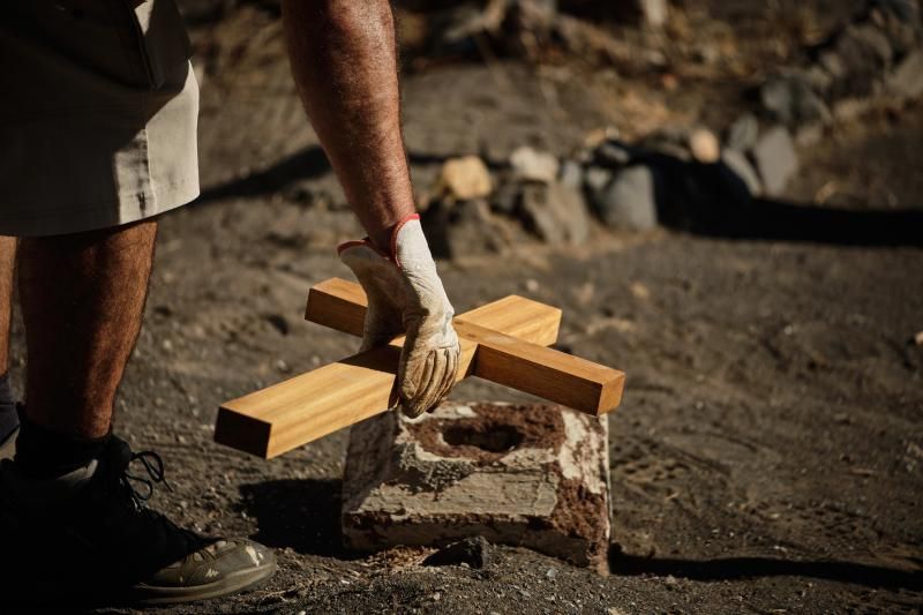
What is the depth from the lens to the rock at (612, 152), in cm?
1111.7
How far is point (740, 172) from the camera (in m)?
11.734
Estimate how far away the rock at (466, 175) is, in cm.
1004.7
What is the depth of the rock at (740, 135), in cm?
1251.6
